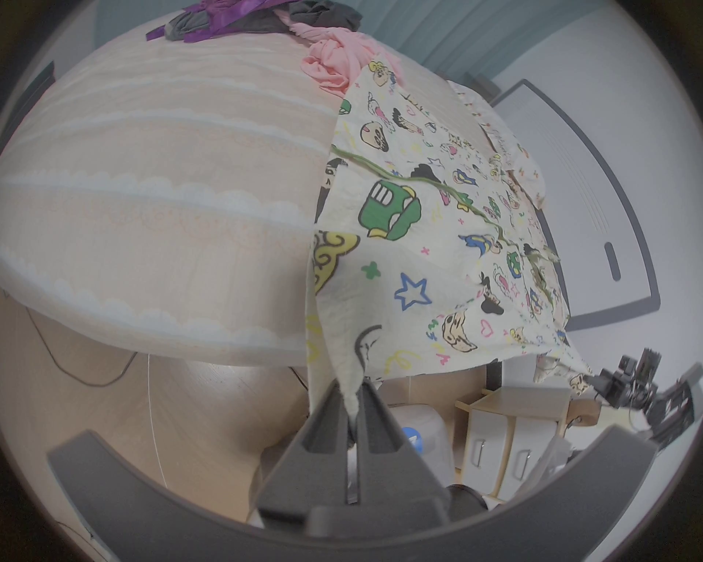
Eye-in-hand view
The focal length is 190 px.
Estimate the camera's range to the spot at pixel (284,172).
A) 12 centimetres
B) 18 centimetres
A
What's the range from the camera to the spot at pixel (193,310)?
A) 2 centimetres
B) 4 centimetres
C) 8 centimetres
C
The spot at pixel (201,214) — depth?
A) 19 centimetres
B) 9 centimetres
B
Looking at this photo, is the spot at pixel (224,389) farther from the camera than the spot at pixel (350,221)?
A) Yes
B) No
A
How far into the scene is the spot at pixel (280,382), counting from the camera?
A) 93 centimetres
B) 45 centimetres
B
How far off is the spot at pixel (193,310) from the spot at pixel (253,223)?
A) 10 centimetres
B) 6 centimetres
B
